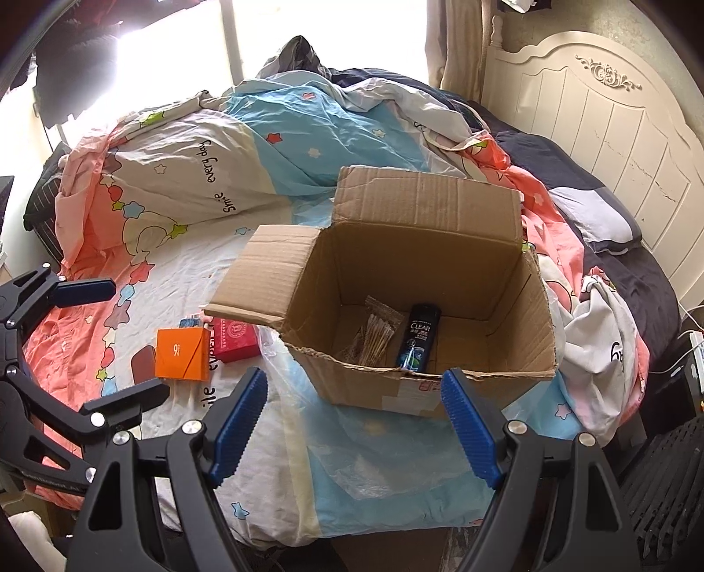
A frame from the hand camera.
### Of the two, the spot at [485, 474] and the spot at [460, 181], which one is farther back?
The spot at [460, 181].

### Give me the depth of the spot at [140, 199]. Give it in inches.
19.1 inches.

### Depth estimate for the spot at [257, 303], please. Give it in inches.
9.1 inches.

